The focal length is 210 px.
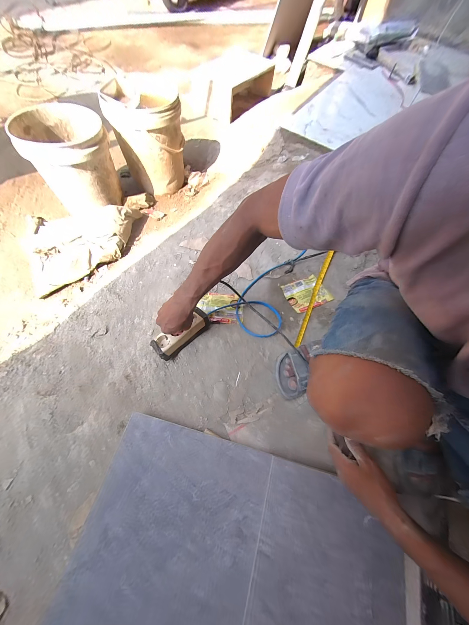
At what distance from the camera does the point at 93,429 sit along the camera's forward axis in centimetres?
46.7

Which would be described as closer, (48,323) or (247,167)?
(48,323)

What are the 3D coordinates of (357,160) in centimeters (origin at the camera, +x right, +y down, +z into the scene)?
(10.2, -12.7, 17.7)

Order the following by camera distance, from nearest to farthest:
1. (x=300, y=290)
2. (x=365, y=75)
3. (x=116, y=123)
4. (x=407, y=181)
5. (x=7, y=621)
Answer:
(x=407, y=181) < (x=7, y=621) < (x=300, y=290) < (x=116, y=123) < (x=365, y=75)

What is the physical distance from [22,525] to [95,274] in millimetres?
756

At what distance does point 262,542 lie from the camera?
0.389 meters

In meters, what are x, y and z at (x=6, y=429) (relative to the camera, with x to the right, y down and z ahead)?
(-0.527, 0.270, 0.493)

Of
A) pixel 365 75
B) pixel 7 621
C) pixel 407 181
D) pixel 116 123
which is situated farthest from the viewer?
pixel 365 75

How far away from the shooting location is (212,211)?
102.9 cm

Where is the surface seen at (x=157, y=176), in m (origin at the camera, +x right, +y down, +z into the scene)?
(-0.382, -0.672, 1.051)

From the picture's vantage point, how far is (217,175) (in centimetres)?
121.0

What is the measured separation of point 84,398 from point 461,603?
0.694m

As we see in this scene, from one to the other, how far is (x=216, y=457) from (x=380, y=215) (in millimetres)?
483

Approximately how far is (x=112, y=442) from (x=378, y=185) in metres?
0.611

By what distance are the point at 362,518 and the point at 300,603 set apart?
0.582 feet

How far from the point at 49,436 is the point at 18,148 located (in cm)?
95.0

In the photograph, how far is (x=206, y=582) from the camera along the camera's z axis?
0.364 meters

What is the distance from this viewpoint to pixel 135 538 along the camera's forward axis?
38.3 centimetres

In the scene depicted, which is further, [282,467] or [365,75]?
[365,75]

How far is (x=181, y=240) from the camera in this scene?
902 millimetres

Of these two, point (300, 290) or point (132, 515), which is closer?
point (132, 515)

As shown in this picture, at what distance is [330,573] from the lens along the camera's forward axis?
1.262ft

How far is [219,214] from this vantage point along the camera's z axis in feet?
3.304
